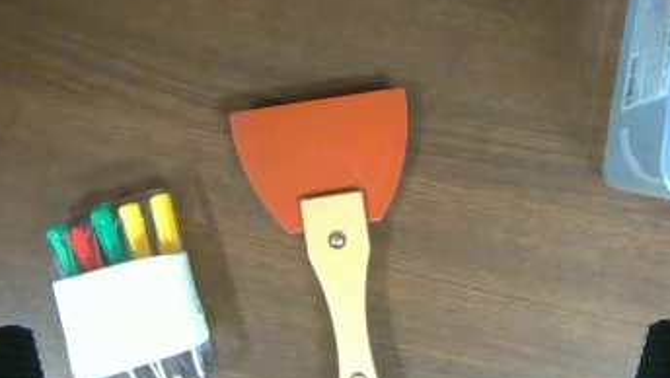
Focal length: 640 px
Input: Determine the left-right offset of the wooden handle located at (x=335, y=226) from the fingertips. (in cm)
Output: 0.5 centimeters left
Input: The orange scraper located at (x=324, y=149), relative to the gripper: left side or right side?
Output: left
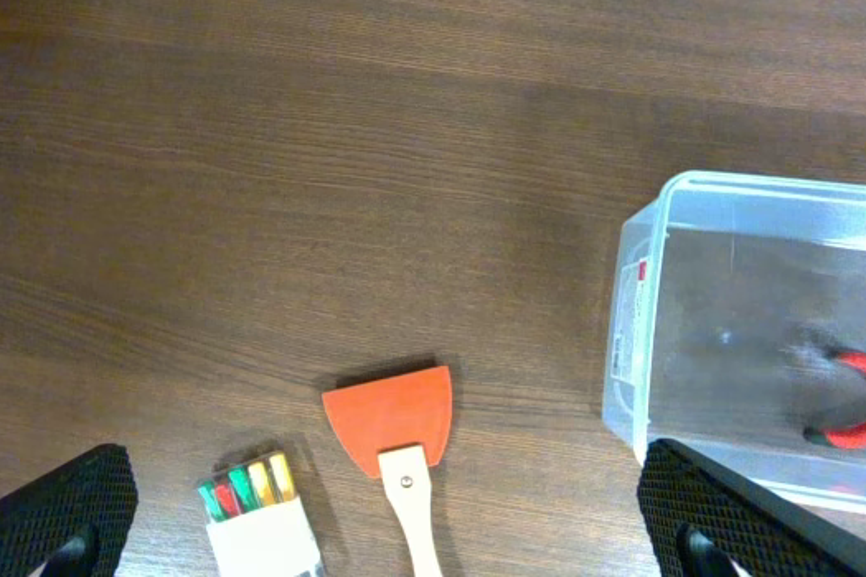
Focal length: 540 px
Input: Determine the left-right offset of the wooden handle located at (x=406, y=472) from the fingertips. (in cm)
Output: 1.1 centimeters right
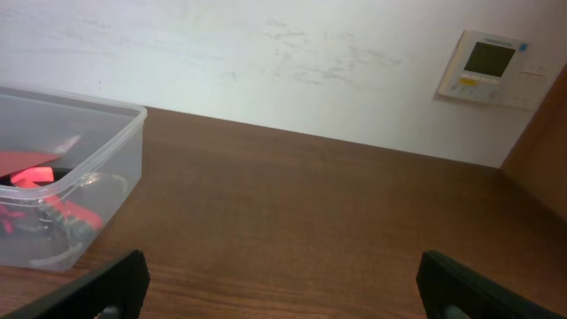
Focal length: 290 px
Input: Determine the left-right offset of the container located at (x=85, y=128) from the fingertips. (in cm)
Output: 25.1 centimeters left
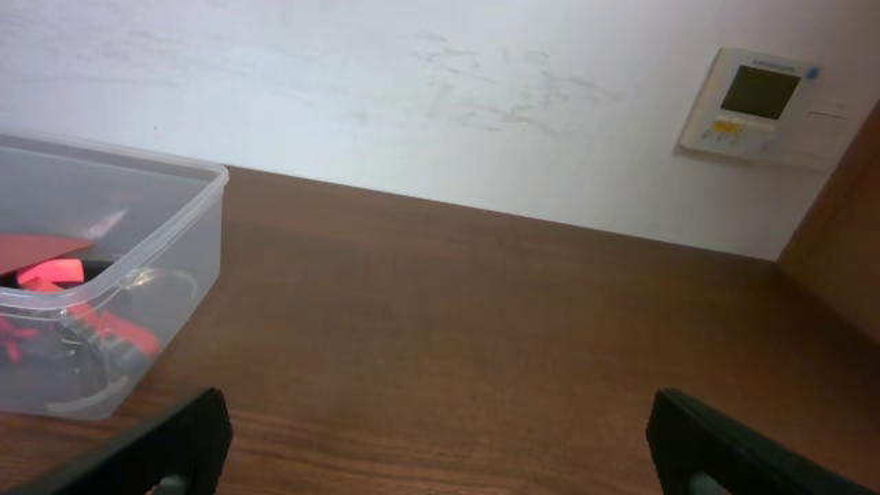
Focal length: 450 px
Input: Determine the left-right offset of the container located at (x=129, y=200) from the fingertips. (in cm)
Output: 25.3 centimeters left
